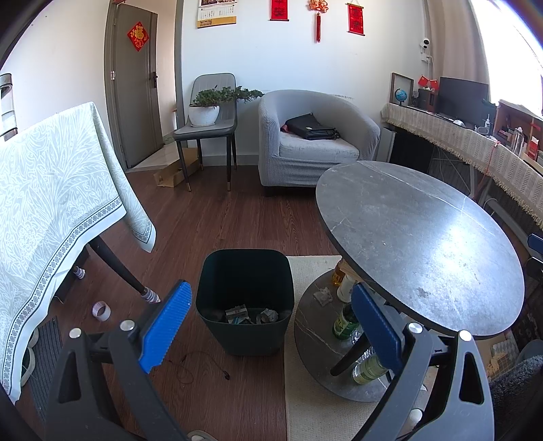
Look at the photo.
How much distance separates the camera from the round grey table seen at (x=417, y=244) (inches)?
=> Roughly 8.9 in.
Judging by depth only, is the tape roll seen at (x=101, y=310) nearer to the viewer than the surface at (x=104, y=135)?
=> No.
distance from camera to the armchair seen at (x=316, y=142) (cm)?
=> I'd say 111.1 cm.
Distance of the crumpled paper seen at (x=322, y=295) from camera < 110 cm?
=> Yes.
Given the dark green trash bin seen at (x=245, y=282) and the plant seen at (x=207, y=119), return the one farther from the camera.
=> My answer is the plant.
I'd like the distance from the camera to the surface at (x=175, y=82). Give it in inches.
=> Somewhere near 50.9 in.
